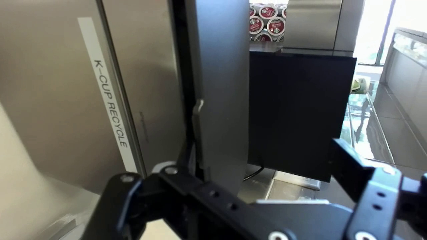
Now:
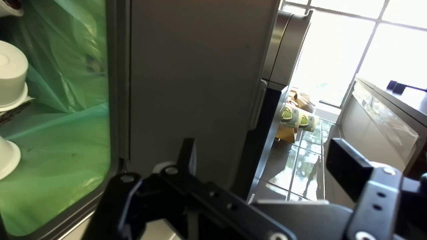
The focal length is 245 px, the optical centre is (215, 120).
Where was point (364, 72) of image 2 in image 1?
[396, 22]
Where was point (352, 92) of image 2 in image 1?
[393, 45]
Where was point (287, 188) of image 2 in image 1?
hidden
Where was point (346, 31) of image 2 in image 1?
out of view
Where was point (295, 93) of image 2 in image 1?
hidden
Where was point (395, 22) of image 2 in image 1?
out of view
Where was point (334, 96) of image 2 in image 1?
[366, 54]
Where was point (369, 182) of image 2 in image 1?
on the gripper
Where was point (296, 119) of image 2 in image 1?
hidden
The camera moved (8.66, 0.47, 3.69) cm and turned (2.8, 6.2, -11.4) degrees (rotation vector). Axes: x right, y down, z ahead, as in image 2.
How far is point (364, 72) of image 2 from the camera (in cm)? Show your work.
In image 1: (396, 22)
Lens distortion: small
Without the rotation = (396, 22) rotated by (-2.8, -6.2, 11.4) degrees = (369, 74)
Disparity in x = 369 - 364 = 5 px, too small to triangulate
Depth by eye ≈ 321.2 cm
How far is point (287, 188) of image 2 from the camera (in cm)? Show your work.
In image 1: hidden, so can't triangulate
Depth by eye ≈ 81.2 cm
